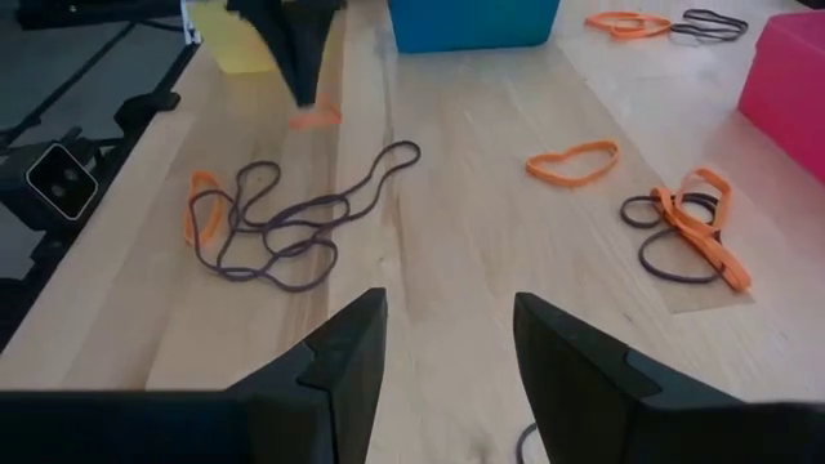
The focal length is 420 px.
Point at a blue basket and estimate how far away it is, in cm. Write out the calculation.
Location: (436, 25)
Edge pixels: (393, 26), (551, 26)
Size in pixels = 551 - 393 = 158 px
Real size: about 16.5 cm
Distance from the camera = focal length * real size / size in pixels = 420 * 16.5 / 158 = 43.9 cm
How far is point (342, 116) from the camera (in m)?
0.376
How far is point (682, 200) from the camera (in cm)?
27.4
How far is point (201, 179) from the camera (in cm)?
32.4
